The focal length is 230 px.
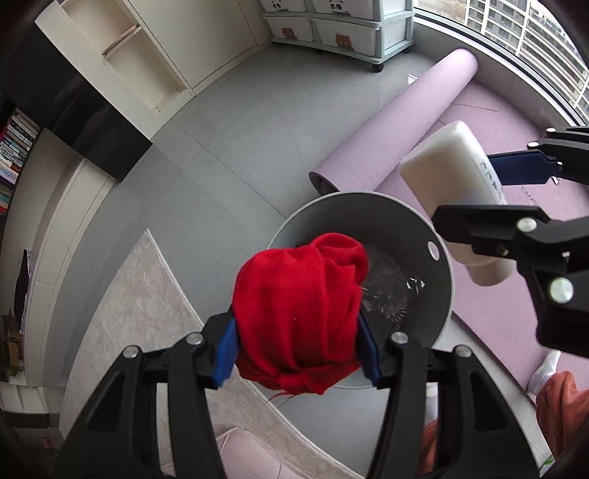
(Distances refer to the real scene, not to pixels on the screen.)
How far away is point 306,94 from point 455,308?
83.2 cm

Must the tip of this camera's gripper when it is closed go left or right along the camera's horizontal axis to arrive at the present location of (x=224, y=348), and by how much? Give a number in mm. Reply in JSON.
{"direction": "left", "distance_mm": 26}

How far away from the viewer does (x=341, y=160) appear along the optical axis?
0.44m

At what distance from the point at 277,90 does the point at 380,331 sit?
3.075ft

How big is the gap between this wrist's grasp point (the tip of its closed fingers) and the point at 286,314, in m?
0.04

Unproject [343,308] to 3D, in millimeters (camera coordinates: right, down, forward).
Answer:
(20, 29, 90)

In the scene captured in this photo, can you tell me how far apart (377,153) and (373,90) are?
17.42 inches

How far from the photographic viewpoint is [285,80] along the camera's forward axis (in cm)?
77.3

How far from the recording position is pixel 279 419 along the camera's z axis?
0.42 metres

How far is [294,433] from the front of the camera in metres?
0.40

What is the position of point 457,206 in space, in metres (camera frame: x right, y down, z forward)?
(0.066, -0.013, 0.074)

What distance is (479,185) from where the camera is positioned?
0.228ft

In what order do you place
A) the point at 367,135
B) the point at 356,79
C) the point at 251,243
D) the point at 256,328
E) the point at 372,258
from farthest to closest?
the point at 356,79, the point at 251,243, the point at 367,135, the point at 372,258, the point at 256,328

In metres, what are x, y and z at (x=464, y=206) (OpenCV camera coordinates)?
(0.067, -0.013, 0.071)

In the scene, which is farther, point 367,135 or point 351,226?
point 367,135

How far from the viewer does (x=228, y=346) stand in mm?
77

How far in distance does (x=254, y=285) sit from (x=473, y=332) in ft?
1.85

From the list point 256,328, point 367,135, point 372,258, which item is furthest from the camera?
point 367,135

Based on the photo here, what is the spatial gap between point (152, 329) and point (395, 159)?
83.2cm

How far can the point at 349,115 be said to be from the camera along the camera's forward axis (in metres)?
0.65

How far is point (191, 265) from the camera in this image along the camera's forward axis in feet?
1.97

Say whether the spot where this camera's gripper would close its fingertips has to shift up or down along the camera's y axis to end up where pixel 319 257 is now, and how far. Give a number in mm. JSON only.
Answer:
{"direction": "up", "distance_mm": 27}

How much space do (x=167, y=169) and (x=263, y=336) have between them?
89.8cm

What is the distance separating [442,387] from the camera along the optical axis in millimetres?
56

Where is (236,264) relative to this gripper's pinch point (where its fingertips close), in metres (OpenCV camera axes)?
(-0.156, 0.029, 0.441)

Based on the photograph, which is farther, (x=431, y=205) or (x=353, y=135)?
(x=353, y=135)

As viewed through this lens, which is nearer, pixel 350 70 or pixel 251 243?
pixel 251 243
